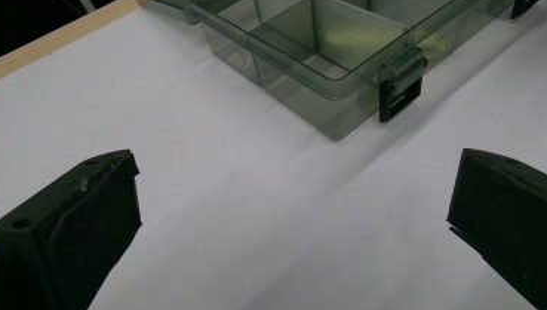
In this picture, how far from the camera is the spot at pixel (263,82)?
7.6 inches.
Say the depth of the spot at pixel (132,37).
10.8 inches.
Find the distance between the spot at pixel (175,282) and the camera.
5.4 inches.
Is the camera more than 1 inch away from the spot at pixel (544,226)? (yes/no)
Yes.
